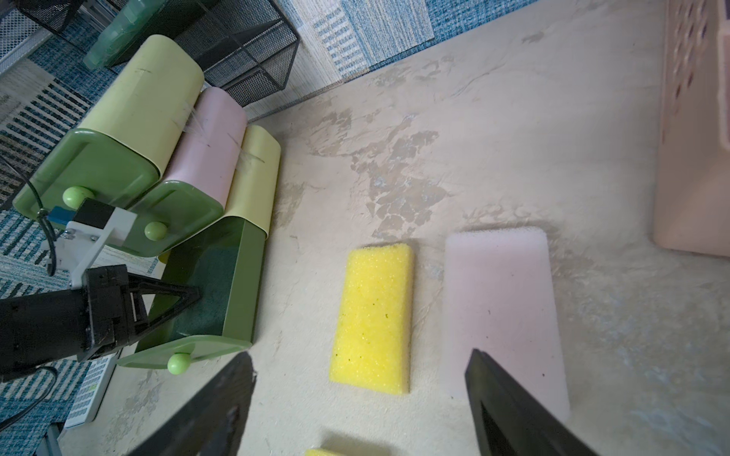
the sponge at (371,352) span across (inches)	2.7
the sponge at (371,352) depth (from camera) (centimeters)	21.7
